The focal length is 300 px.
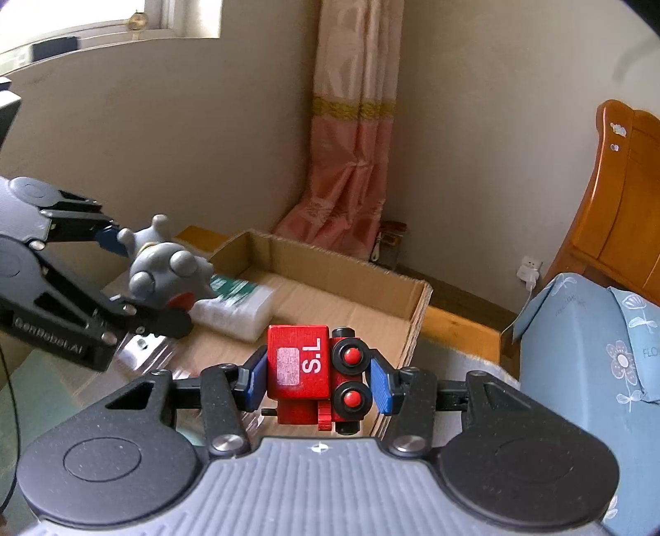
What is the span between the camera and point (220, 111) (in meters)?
0.548

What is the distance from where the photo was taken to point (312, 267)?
0.401 m

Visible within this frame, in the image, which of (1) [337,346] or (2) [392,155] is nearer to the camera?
(1) [337,346]

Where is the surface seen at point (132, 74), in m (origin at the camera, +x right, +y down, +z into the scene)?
(-0.297, -0.330, 0.334)

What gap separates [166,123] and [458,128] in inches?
35.88

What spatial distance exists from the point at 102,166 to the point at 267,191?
50.4 cm

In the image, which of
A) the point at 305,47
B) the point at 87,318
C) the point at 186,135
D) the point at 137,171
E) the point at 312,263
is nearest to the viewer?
the point at 87,318

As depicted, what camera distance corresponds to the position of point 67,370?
0.281m

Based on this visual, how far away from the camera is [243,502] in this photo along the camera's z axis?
0.040 metres

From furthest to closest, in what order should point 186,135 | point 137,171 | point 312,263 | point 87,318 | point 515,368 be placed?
point 515,368
point 186,135
point 137,171
point 312,263
point 87,318

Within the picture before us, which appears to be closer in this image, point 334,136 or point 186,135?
point 186,135

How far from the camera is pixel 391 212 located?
119.9 cm

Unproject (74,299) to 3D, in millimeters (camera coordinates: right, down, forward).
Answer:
(-117, 8, 112)

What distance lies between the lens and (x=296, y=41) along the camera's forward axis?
0.626 m

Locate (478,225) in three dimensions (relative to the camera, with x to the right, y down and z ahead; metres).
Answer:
(0.602, -0.218, 1.051)

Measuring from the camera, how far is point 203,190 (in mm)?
611

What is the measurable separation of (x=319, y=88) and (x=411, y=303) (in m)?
0.671

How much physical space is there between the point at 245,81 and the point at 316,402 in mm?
682

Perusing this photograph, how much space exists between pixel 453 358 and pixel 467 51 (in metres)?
0.989

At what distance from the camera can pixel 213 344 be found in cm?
32.5

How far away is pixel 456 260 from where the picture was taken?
1.178 meters

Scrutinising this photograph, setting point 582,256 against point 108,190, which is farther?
point 582,256

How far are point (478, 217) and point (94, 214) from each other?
1.163m
